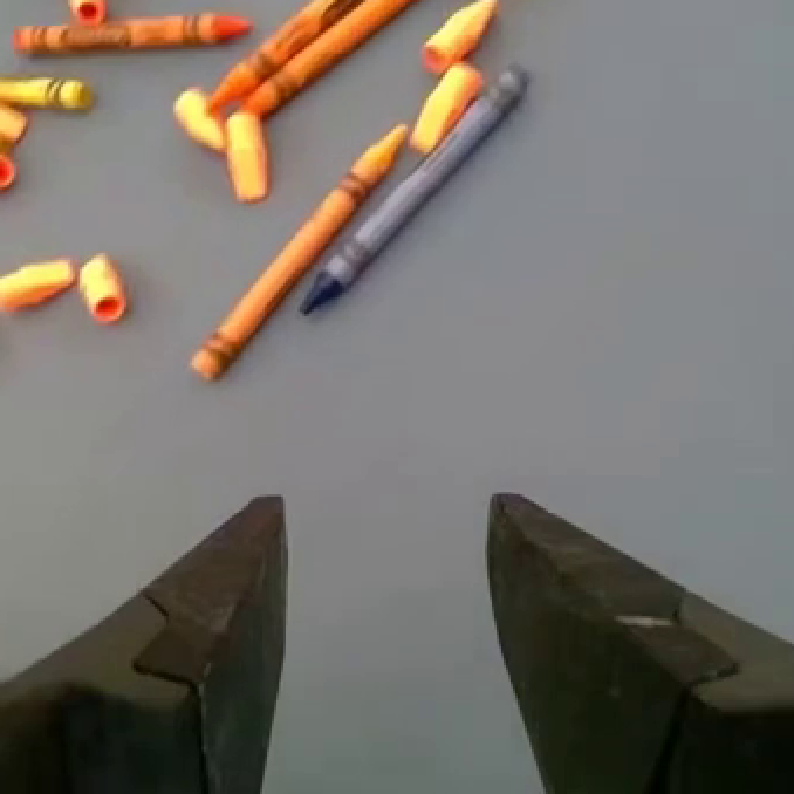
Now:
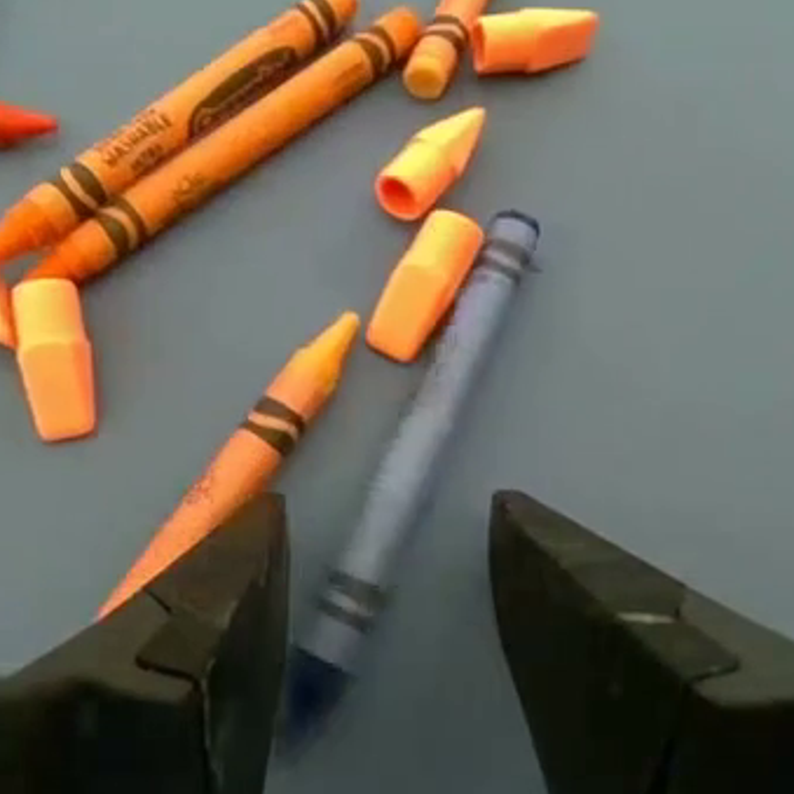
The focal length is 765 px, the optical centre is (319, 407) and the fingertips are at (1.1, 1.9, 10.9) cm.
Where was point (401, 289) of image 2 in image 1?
[429, 112]
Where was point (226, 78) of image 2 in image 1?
out of view
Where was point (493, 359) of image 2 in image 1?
[478, 151]
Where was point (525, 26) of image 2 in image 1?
out of view
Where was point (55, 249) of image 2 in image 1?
[248, 97]
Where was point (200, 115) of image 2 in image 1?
[329, 14]
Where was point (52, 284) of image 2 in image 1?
[246, 116]
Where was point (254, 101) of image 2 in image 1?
[361, 2]
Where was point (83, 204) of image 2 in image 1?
[262, 72]
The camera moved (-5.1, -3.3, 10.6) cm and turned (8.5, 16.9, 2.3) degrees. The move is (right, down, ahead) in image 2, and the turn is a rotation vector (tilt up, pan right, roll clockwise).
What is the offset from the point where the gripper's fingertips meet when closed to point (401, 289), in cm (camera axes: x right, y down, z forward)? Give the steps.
In image 1: (429, 112)
Lens distortion: small
With the camera's turn undone = (429, 112) rotated by (-8.5, -16.9, -2.3) degrees = (192, 237)
Parallax in x = 192 - 401 = -209 px
Pixels from centre = 192 - 319 = -127 px
Depth = (focal length · move right - pixels from centre · move ahead) / parallax = (765 · (-5.1) - (-127) · 10.6) / (-209) = (-3901.5 - (-1346.2)) / (-209) = -2555.3 / (-209) = 12.2 cm
Right of the camera = (x - centre x) · depth / focal length = (401 - 319) · 12.2 / 765 = 1.3 cm
Down from the camera = (y - centre y) · depth / focal length = (289 - 407) · 12.2 / 765 = -1.9 cm
Offset = (right, down, depth) - fingertips = (1.3, -1.9, 12.2) - (1.1, 1.9, 10.9) = (0.2, -3.8, 1.3) cm
Between the fingers? no
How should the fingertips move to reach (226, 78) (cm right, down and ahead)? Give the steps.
In image 1: out of view, so can't triangulate
Depth by eye ≈ 13.9 cm
Right of the camera = (x - centre x) · depth / focal length = (226 - 319) · 13.9 / 765 = -1.7 cm
Down from the camera = (y - centre y) · depth / focal length = (78 - 407) · 13.9 / 765 = -6.0 cm
Offset = (right, down, depth) - fingertips = (-1.7, -6.0, 13.9) - (1.1, 1.9, 10.9) = (-2.8, -7.9, 3.0) cm
Between the fingers? no
